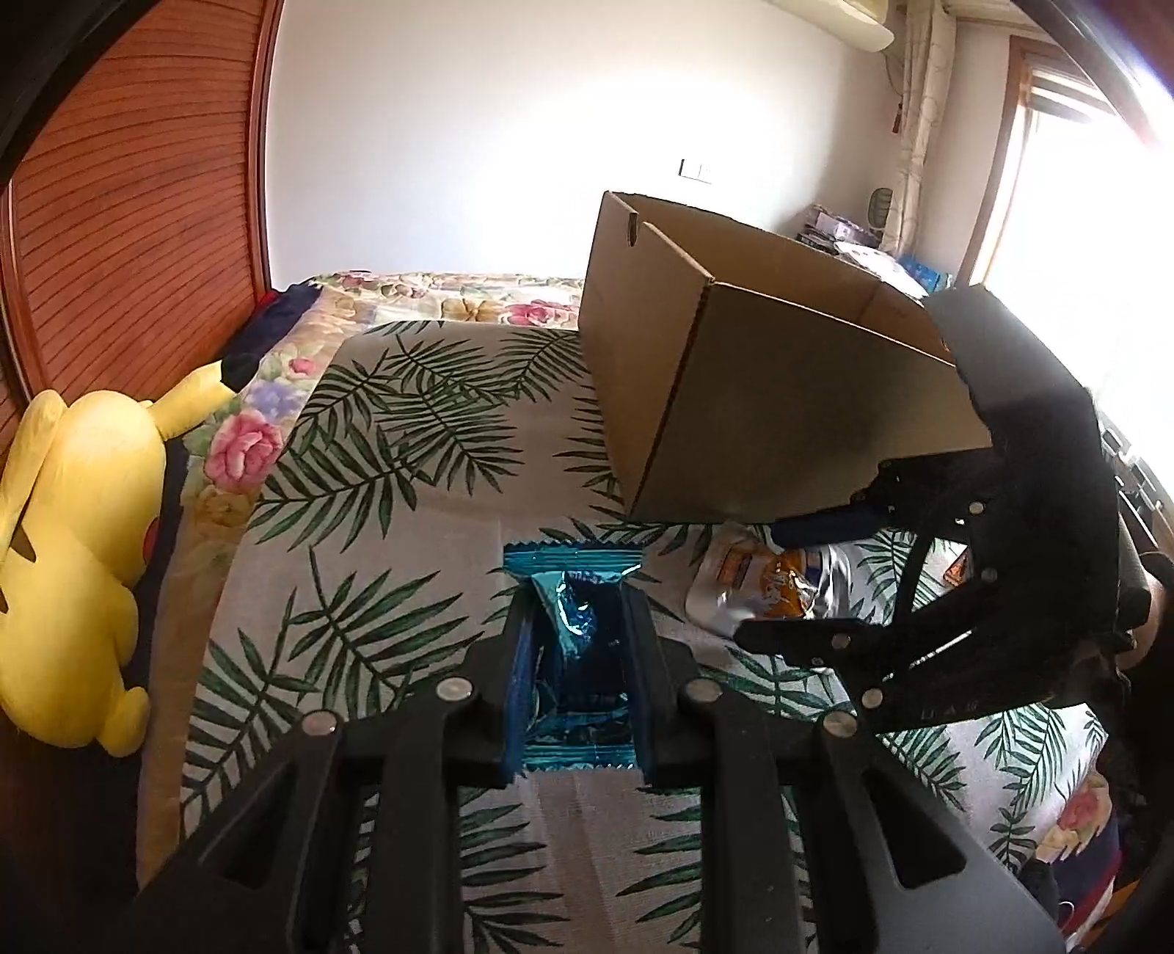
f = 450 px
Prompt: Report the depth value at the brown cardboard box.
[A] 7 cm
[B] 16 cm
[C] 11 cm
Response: B

